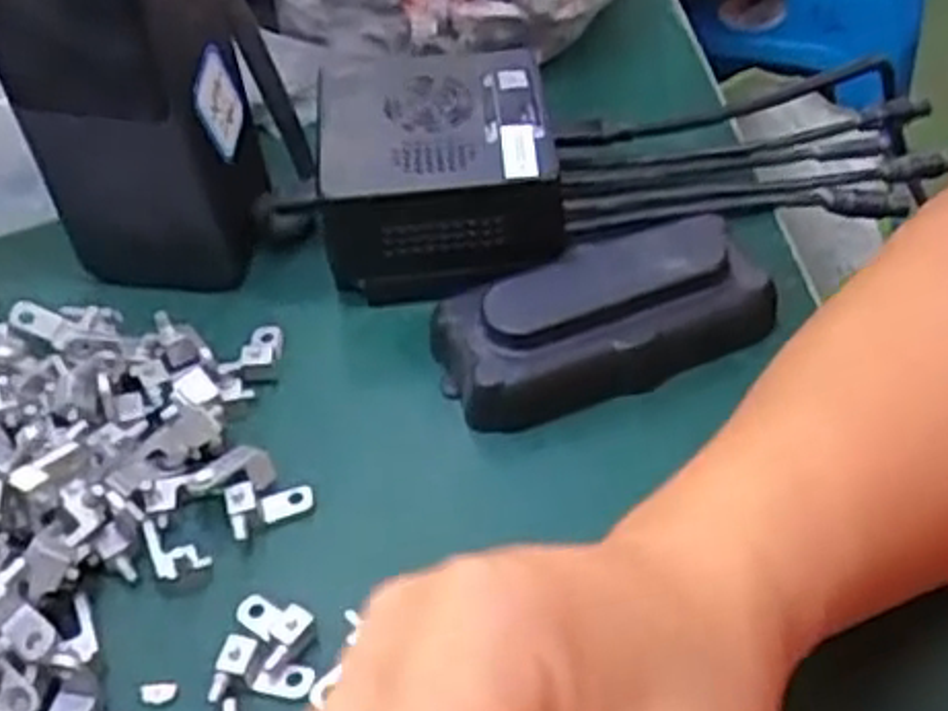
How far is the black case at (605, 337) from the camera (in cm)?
37.0
